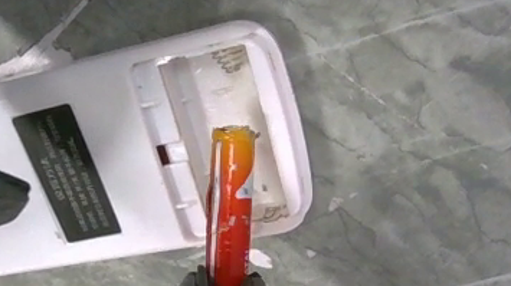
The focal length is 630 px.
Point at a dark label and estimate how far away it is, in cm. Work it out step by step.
Position in the image: (48, 128)
Edges: (40, 111), (94, 238)
Apparent span = sqrt((94 - 40)^2 + (238 - 111)^2) = 138 px
Physical span ≈ 3.6 cm
Distance from the camera = focal length * physical span / apparent span = 630 * 3.6 / 138 = 16.4 cm
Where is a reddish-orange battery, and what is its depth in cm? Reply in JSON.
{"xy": [229, 188], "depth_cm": 14.3}
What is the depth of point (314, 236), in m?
0.18
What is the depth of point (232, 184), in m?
0.14
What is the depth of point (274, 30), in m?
0.15
